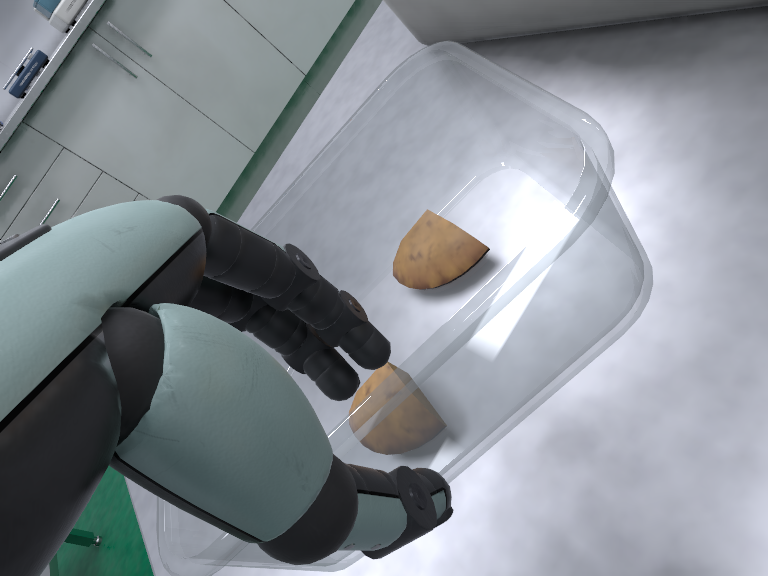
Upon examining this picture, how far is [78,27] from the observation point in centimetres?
190.2

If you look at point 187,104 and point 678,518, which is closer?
point 678,518

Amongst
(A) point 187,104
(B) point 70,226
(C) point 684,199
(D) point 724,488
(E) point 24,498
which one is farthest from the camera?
(A) point 187,104

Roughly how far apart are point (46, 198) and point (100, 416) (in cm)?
230.9

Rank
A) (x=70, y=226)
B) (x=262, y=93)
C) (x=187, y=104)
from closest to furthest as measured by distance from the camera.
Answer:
1. (x=70, y=226)
2. (x=187, y=104)
3. (x=262, y=93)

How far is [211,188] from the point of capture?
2323 millimetres

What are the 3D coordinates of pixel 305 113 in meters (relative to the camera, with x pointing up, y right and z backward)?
(0.781, -0.351, -2.519)

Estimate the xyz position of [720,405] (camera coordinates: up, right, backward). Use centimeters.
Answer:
(-3.1, 8.8, -14.7)

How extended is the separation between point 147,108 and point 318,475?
7.613 feet

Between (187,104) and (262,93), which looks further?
(262,93)

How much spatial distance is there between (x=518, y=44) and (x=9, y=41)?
107.09 inches

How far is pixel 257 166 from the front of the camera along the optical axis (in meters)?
2.467

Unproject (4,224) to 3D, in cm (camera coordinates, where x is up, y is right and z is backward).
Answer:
(22.3, -133.2, -197.5)

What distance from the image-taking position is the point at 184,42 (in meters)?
2.122

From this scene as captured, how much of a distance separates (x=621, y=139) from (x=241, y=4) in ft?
7.651

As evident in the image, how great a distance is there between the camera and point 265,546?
0.295ft

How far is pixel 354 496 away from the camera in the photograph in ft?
0.311

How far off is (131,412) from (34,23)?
2887 mm

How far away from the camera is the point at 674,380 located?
0.518ft

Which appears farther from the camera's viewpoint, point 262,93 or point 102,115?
point 262,93

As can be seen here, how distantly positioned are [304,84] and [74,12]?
89.5 centimetres

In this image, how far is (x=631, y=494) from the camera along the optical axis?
151mm

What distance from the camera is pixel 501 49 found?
0.977 feet
